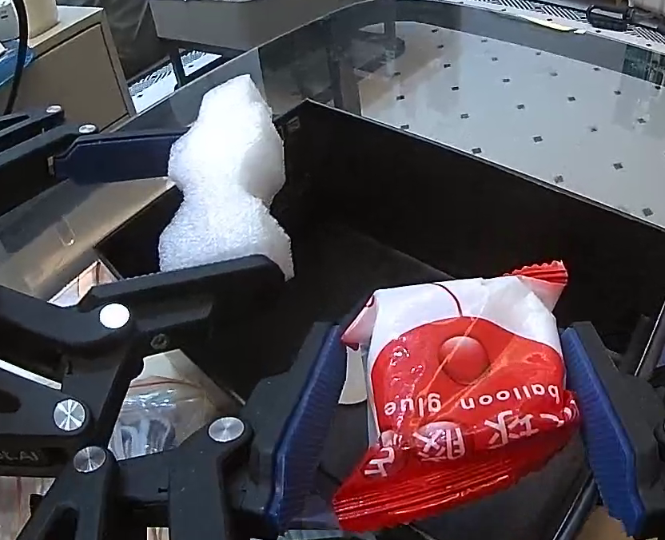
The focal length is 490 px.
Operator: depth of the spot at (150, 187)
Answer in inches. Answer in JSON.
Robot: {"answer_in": 13.1}
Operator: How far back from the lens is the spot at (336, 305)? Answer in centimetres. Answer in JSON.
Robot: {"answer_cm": 22.0}
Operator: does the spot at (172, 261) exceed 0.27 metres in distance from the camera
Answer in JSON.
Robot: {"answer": false}
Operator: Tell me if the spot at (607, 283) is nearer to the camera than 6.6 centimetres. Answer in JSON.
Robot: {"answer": false}
